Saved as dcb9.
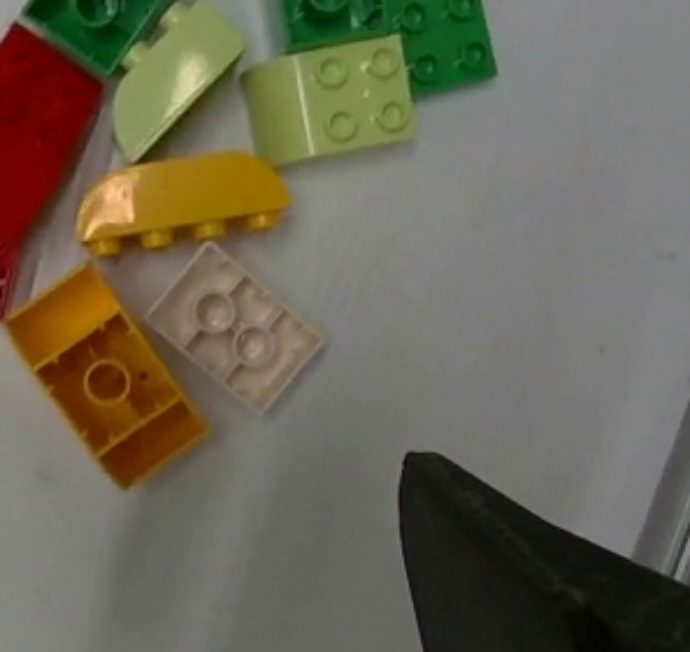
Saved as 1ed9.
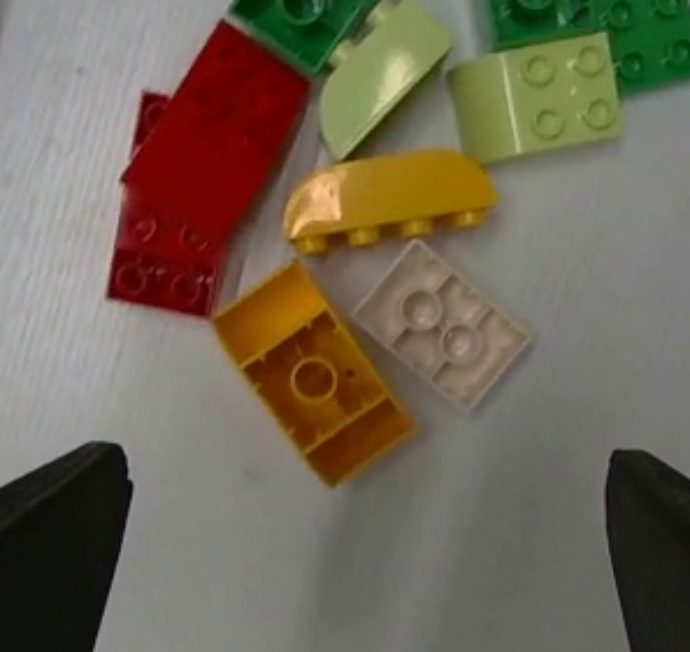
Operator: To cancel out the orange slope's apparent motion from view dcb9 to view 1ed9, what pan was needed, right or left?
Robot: right
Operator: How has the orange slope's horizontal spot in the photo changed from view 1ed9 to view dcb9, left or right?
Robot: left
